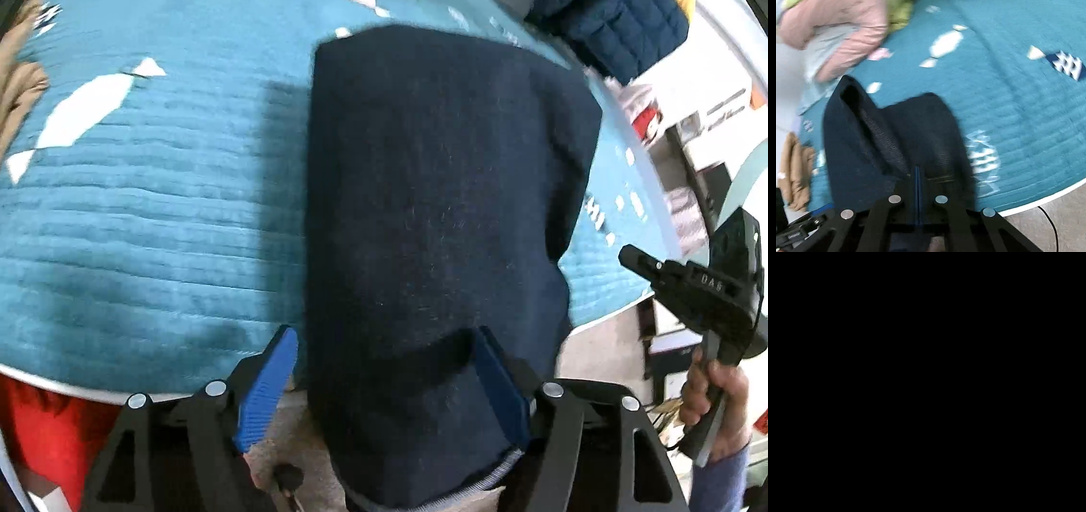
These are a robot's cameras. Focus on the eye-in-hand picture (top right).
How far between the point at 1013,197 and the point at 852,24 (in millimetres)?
692

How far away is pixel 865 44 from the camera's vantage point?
46.7 centimetres

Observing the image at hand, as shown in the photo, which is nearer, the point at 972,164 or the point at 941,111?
the point at 972,164

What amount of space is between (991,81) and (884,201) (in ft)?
0.840

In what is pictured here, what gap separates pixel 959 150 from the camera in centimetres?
22.0

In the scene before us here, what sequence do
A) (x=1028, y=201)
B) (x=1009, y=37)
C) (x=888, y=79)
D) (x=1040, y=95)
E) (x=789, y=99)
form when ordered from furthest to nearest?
(x=789, y=99)
(x=888, y=79)
(x=1009, y=37)
(x=1040, y=95)
(x=1028, y=201)

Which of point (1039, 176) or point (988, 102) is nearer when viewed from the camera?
point (1039, 176)

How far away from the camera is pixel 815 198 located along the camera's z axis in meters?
0.376

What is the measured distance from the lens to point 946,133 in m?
0.234

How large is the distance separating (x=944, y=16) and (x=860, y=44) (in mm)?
318

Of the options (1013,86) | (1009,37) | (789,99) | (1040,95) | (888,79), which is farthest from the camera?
(789,99)

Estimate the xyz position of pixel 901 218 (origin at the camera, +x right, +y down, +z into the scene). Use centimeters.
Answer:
(-1.4, 4.7, 6.6)

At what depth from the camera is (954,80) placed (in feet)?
0.962

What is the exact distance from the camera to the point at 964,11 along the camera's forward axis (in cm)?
36.8

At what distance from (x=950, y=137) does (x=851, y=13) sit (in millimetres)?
533

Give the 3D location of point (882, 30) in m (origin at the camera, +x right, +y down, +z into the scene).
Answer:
(-0.160, -0.338, 0.438)

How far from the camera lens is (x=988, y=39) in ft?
0.950

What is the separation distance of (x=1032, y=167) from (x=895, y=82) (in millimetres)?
358

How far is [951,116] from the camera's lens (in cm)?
24.5

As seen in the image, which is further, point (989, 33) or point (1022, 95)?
point (989, 33)

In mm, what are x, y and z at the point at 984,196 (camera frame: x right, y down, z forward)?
(79, 98, 190)

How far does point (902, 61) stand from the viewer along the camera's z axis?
0.401 m

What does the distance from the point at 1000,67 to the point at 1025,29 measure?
0.493ft
